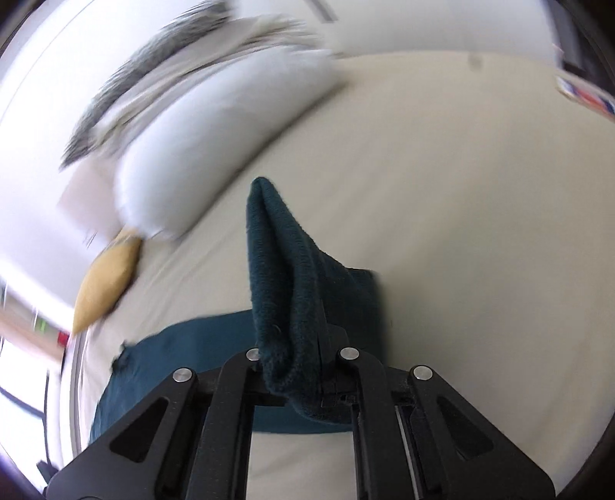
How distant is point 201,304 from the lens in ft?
1.183

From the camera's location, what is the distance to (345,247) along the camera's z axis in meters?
0.276

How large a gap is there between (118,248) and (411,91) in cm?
99.3

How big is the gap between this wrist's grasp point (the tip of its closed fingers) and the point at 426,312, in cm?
12.4

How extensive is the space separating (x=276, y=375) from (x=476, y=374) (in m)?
0.172

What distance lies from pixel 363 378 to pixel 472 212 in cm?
23.1

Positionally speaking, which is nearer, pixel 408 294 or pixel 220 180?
pixel 408 294

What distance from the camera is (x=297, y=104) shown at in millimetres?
489

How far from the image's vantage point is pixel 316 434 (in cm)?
17.0

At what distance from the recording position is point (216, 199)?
53.3 cm

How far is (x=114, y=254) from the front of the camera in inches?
25.17

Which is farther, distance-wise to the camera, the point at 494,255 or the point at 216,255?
the point at 216,255

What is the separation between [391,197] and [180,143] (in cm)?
41.2

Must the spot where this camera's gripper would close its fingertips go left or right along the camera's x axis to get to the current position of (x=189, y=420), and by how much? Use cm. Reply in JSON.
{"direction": "left", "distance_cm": 3.4}

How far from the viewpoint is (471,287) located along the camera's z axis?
0.172m

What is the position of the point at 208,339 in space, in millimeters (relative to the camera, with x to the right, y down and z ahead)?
(-132, 129, 299)

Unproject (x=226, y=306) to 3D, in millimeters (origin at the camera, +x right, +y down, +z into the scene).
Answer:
(-110, 84, 326)

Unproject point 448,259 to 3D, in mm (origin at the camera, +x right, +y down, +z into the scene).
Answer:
(141, 10, 199)

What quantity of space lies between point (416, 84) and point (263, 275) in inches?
22.85

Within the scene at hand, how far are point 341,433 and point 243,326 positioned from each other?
17.7 cm

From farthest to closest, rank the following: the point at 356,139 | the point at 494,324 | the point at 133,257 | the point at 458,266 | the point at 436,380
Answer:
the point at 133,257 > the point at 356,139 > the point at 458,266 > the point at 494,324 > the point at 436,380

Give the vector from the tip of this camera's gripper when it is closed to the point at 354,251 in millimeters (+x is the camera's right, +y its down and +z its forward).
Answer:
(58, -33, 136)

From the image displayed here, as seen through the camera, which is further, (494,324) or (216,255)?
(216,255)

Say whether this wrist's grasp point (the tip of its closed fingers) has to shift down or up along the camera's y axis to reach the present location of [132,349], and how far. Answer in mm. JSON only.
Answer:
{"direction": "down", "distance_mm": 197}

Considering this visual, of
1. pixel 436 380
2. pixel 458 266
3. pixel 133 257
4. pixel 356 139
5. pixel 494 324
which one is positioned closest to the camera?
pixel 436 380

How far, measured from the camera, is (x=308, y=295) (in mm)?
82

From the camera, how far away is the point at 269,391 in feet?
0.211
